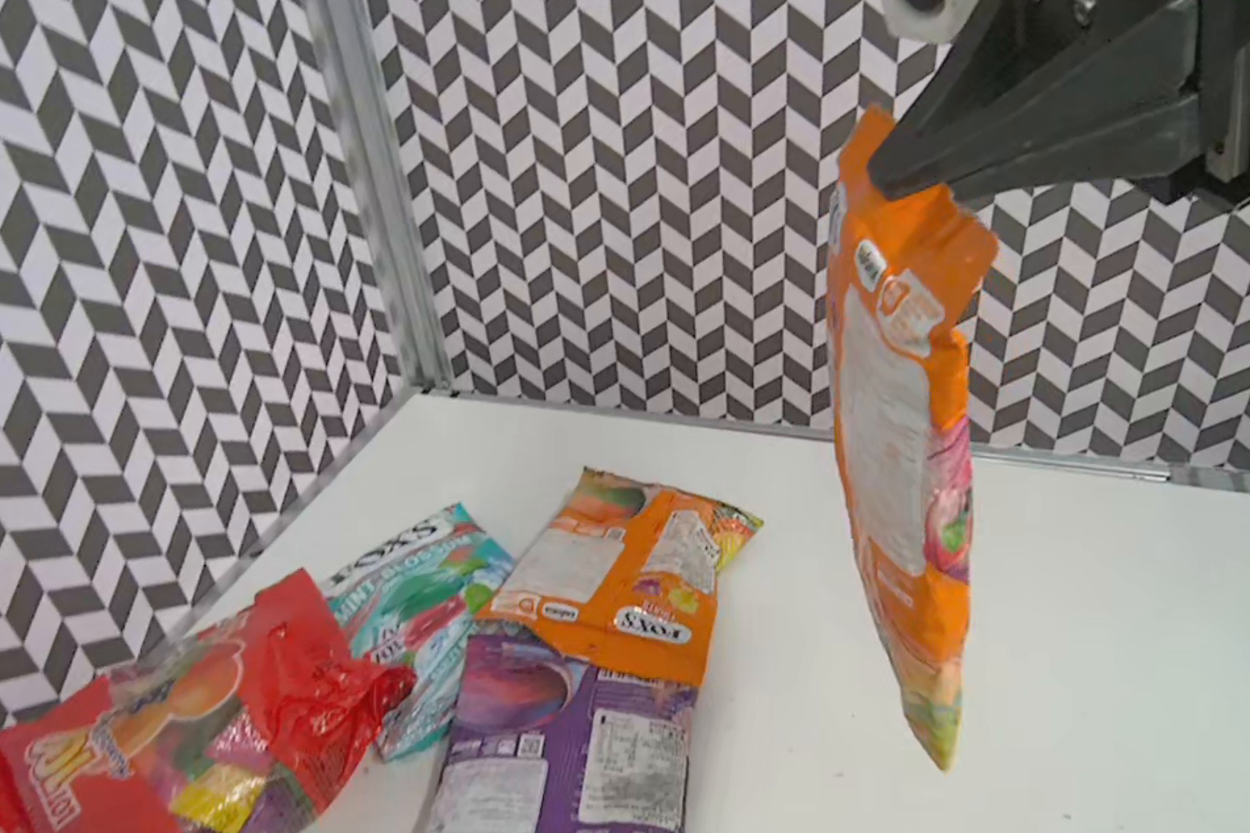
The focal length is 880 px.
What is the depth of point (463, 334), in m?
0.80
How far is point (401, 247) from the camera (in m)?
0.74
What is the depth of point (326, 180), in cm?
67.1
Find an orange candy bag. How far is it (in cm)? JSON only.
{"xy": [912, 254], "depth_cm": 25.0}
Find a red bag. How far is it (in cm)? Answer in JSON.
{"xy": [193, 757], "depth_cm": 40.2}
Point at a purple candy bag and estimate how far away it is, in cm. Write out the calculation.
Position in the image: (561, 785)
Edges: (439, 771), (685, 784)
Apparent size = sqrt((685 - 439)^2 + (784 - 771)^2) = 246 px
Real size ≈ 12.2 cm
Depth = focal length * real size / apparent size = 880 * 12.2 / 246 = 43.6 cm
